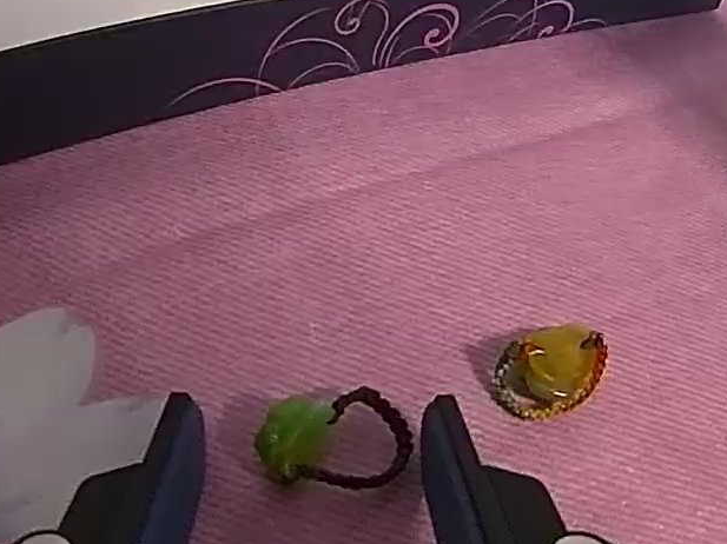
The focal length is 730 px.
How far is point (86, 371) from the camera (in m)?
0.13
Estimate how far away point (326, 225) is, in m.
0.16
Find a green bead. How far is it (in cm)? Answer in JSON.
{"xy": [296, 429], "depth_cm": 11.9}
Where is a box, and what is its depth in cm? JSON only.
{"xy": [93, 57], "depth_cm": 15.4}
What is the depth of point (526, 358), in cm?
13.4
